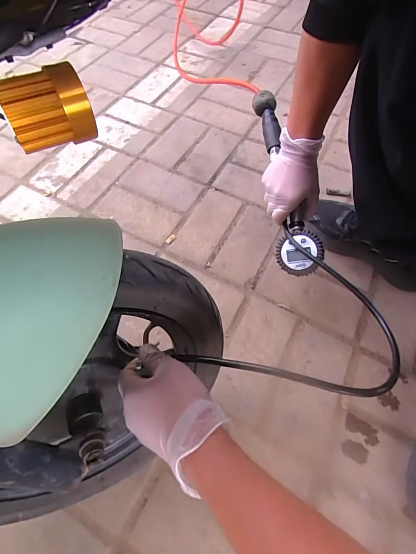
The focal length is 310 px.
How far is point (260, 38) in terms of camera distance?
0.989m

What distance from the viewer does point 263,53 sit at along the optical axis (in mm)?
945

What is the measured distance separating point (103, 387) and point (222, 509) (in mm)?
189

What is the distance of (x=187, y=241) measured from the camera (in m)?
0.648

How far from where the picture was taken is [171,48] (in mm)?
942

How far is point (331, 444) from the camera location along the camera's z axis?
0.494m

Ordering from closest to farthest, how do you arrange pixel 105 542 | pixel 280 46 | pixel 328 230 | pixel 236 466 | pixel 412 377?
pixel 236 466 → pixel 105 542 → pixel 412 377 → pixel 328 230 → pixel 280 46

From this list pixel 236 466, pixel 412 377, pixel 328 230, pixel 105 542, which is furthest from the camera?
pixel 328 230

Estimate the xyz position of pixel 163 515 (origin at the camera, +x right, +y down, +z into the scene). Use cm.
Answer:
(-6.0, 31.3, 46.6)

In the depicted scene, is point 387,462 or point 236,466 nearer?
point 236,466

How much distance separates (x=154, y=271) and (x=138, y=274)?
17 millimetres

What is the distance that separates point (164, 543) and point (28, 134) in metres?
0.509

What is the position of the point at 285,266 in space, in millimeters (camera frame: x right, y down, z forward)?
(123, -24, 504)

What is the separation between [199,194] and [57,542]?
0.607 m

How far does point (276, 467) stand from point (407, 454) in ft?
0.623

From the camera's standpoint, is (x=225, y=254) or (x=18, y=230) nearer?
(x=18, y=230)

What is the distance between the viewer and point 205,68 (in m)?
0.907

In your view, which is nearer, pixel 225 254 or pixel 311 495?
pixel 311 495

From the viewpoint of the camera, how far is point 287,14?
3.489 feet

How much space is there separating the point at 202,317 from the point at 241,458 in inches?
5.76

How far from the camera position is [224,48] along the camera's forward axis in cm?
94.1

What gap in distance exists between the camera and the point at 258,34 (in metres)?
0.996

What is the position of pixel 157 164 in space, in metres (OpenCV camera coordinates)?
(-0.125, -0.282, 0.737)
